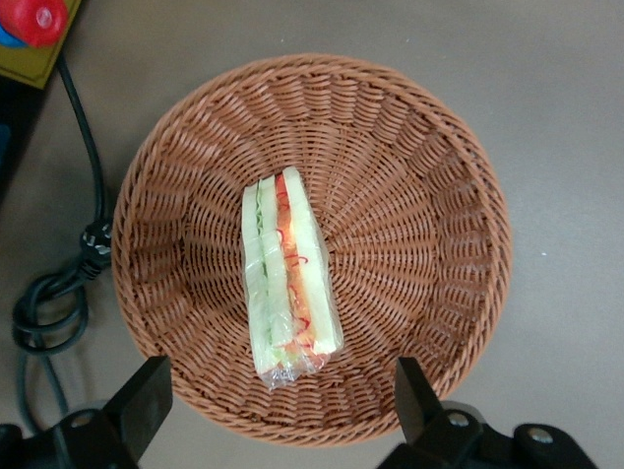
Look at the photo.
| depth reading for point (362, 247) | 12.3 in |
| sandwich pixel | (287, 278) |
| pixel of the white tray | not in this picture |
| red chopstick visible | N |
